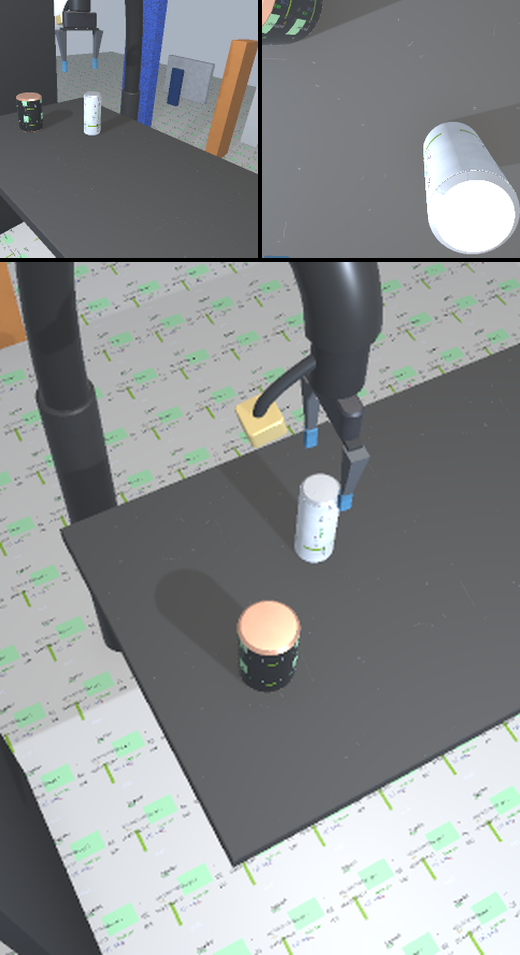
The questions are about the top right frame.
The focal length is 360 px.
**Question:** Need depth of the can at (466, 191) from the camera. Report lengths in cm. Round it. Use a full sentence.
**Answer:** Along the camera's viewing axis, the can at (466, 191) is 20 cm out.

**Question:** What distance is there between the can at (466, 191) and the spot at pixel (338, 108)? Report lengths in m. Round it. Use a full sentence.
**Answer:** The 3D distance between the can at (466, 191) and the spot at pixel (338, 108) comes to 0.17 m.

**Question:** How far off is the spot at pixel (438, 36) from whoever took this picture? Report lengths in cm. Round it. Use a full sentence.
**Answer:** The range from the camera to the spot at pixel (438, 36) is 31 cm.

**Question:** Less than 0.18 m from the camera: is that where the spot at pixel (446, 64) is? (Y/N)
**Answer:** N.

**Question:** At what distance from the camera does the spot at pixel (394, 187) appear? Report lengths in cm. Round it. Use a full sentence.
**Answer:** The depth of the spot at pixel (394, 187) is 34 cm.

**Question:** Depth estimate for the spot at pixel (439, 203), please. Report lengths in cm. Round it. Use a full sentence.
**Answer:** The estimated depth of the spot at pixel (439, 203) from the camera is 20 cm.

